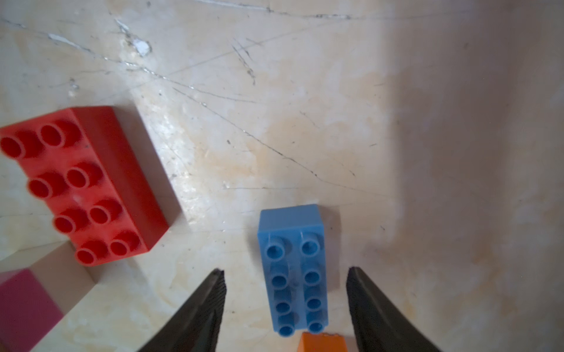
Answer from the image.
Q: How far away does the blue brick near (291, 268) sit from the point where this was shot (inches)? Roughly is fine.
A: 4
